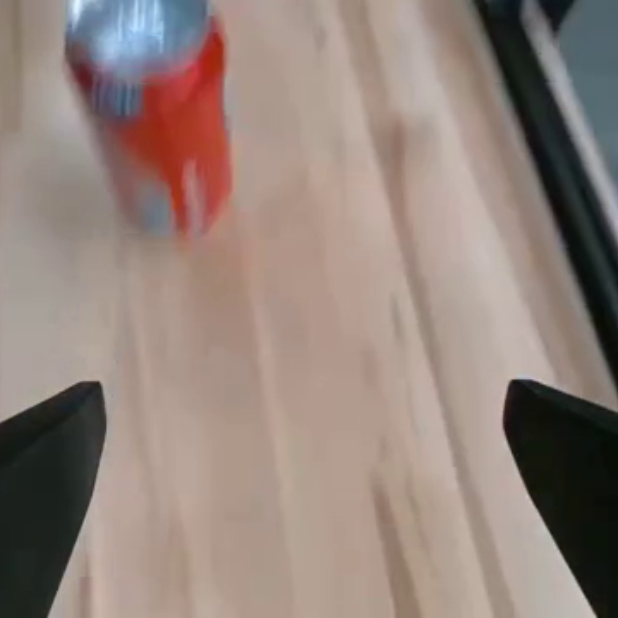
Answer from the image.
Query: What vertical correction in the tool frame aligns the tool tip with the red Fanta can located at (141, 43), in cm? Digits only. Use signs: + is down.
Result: -7.5
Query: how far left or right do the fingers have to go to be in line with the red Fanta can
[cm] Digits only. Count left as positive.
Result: 5.5
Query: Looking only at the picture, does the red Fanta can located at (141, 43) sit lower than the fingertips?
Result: no
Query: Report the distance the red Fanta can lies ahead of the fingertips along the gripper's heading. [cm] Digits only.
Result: 12.8
